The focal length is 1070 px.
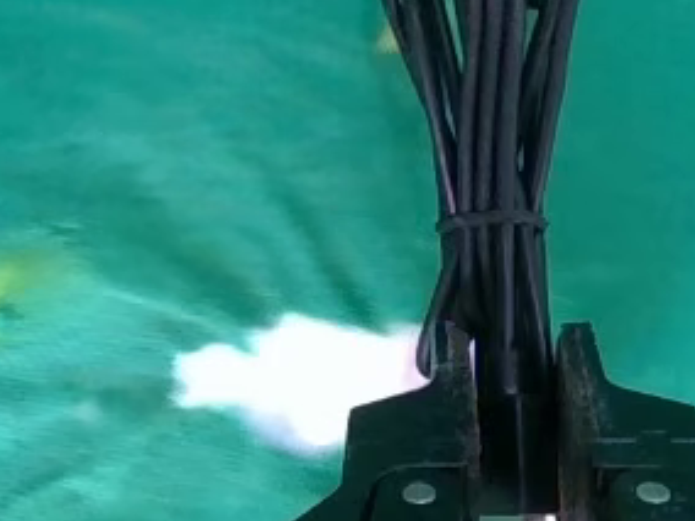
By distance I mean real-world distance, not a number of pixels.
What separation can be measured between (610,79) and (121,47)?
0.083m

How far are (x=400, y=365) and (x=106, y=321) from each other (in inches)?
1.83

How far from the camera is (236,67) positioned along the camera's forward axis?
0.172 m

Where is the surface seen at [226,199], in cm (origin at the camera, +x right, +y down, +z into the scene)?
(-1.8, -0.9, 17.0)

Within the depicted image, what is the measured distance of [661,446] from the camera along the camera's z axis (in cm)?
11.9

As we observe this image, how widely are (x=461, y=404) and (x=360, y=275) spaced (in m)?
0.046

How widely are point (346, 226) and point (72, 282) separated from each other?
1.69 inches

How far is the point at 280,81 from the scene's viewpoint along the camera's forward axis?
0.570ft

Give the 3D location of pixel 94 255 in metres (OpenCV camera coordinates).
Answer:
(-0.038, 0.000, 0.165)

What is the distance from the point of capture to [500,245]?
143mm

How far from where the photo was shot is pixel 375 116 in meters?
0.177

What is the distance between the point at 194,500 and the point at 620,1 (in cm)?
11.3

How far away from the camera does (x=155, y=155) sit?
0.168m

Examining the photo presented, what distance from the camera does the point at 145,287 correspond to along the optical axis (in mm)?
166

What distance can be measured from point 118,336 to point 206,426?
0.063 ft

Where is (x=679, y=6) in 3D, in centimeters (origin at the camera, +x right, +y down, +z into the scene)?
(6.0, -4.6, 19.3)

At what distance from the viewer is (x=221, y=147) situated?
17.1cm

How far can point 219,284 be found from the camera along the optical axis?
6.63 inches
